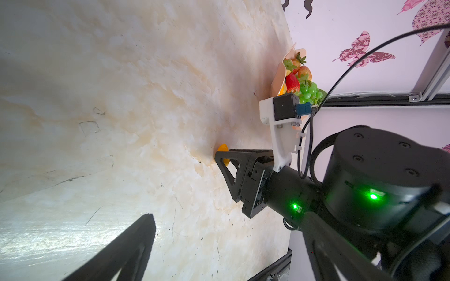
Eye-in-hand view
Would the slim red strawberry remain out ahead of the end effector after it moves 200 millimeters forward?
Yes.
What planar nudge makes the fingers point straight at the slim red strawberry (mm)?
Right: 169 millimeters, then up: 13 millimeters.
